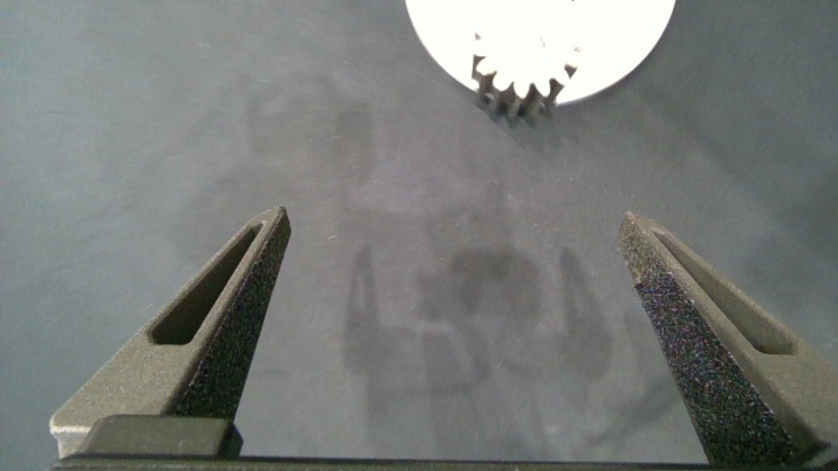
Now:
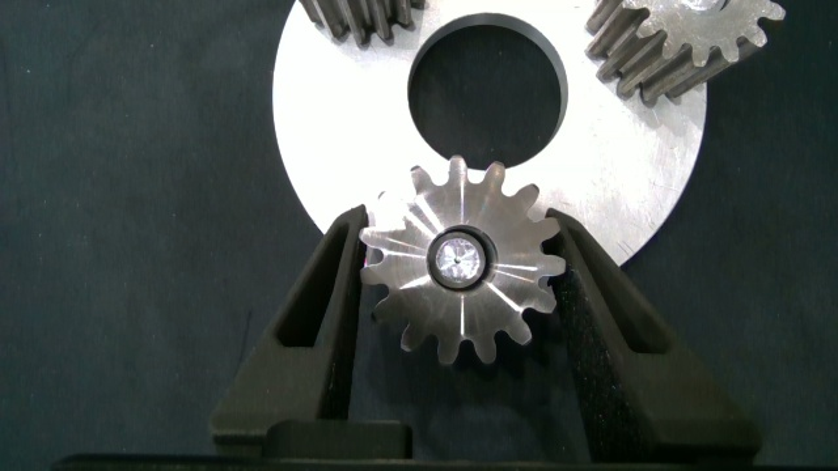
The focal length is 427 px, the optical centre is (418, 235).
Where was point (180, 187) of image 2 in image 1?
[348, 47]
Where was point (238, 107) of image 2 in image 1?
out of view
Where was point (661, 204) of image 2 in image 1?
[649, 31]
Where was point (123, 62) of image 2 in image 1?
out of view
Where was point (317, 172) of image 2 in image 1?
[434, 29]
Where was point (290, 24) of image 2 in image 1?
out of view
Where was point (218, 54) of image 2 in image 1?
out of view
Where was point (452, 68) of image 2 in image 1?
out of view
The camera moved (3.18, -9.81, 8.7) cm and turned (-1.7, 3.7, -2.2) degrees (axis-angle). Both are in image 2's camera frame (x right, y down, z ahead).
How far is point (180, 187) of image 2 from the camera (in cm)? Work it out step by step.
Match in image 1: (348, 47)
Lens distortion: small
Corrected for the turn = (348, 47) rotated by (1.7, -3.7, 2.2) degrees = (326, 26)
Shift in y = 26 − 187 = -161 px
Pixels from centre = 26 − 235 = -209 px
Depth = (focal length × move down − pixels from centre × move ahead) / shift = (427 × (-9.81) − (-209) × 8.7) / (-161) = (-4188.87 − (-1818.3)) / (-161) = -2370.57 / (-161) = 14.7 cm
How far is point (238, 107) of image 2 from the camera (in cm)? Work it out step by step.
Match in image 1: out of view, so can't triangulate
Estimated depth ≈ 14.5 cm
